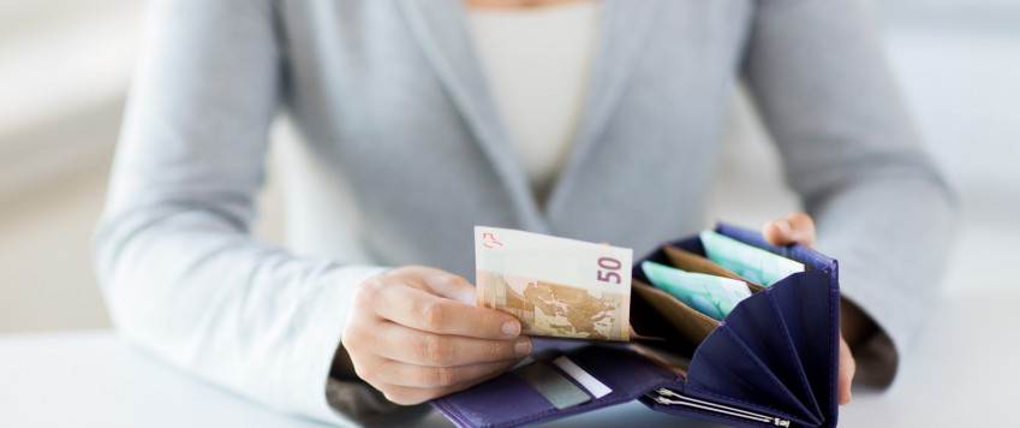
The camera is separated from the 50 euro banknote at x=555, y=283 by 639 millimeters.
